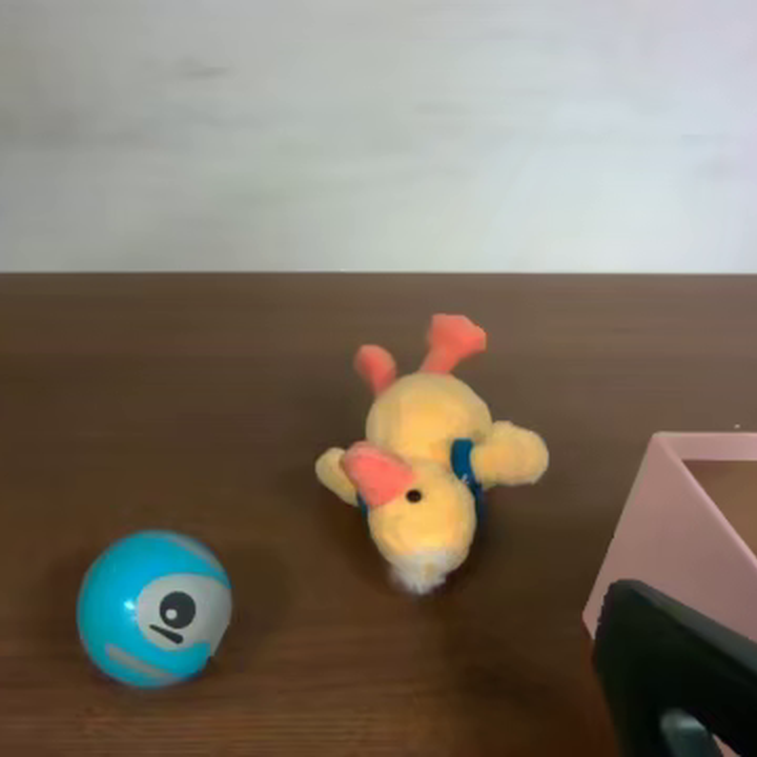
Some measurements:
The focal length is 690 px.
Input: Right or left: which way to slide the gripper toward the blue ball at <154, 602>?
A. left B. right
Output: A
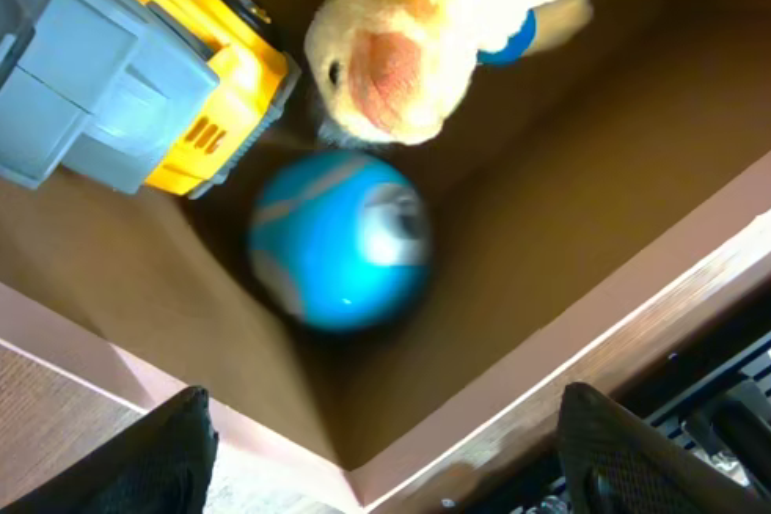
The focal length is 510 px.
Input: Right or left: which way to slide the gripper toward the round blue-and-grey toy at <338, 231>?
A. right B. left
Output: B
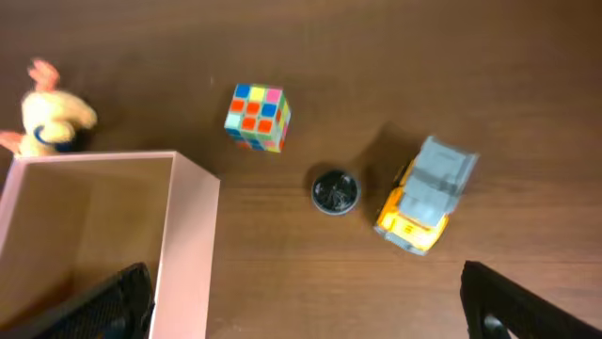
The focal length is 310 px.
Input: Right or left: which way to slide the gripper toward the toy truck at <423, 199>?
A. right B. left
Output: A
